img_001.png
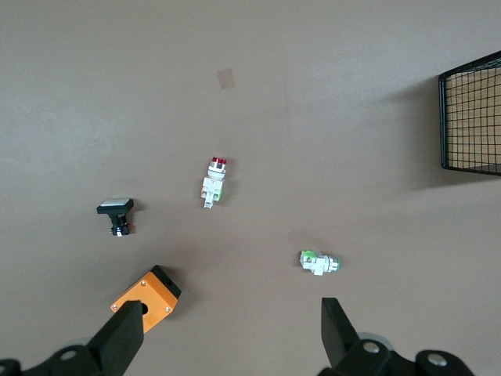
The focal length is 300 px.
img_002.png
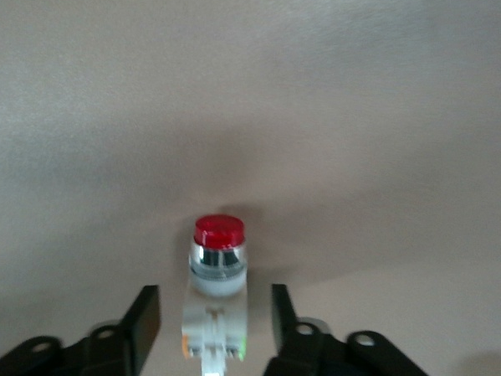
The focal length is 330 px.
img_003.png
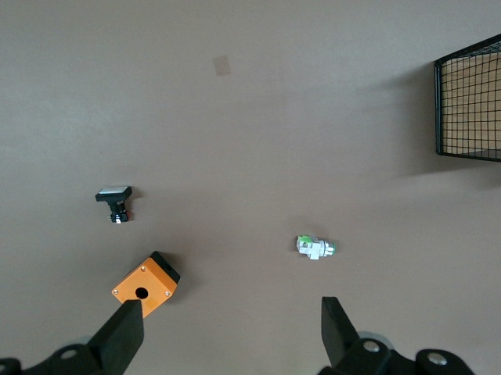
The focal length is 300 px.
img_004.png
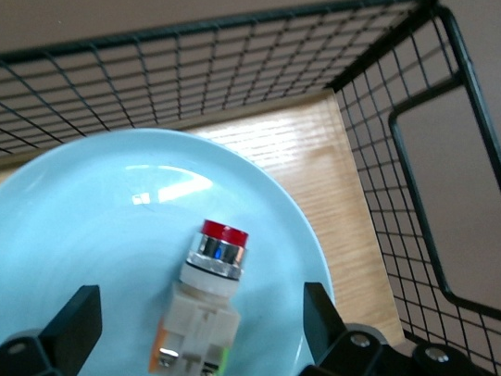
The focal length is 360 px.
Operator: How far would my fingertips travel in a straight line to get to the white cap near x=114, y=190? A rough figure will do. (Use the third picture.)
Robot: The straight-line distance between the gripper tips and the white cap near x=114, y=190 is 0.42 m.
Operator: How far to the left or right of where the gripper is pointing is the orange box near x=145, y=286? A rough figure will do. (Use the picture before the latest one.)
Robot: The left-right offset of the orange box near x=145, y=286 with respect to the end effector is 0.17 m left.
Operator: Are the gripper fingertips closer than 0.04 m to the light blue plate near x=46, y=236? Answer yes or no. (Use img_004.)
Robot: No
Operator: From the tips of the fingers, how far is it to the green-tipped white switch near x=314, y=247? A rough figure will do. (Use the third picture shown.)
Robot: Straight-line range from the fingertips to the green-tipped white switch near x=314, y=247: 0.37 m.
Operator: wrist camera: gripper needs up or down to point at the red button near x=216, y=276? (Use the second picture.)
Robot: Seen from the hand camera, aiming at the red button near x=216, y=276 calls for a shift up.
